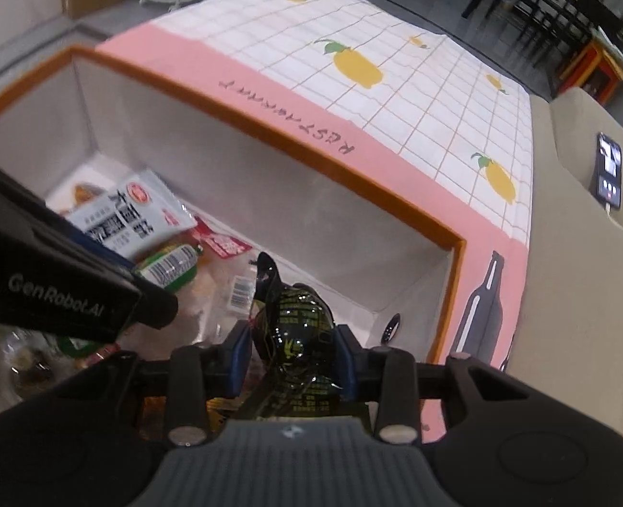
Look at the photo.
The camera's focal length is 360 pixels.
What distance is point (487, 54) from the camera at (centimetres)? 188.4 centimetres.
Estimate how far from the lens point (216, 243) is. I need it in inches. 9.4 inches.
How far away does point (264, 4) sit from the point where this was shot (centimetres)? 50.3 centimetres.
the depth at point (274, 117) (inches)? 13.9 inches.
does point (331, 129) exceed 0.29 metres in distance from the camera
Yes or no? Yes.
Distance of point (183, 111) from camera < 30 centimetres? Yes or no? Yes.
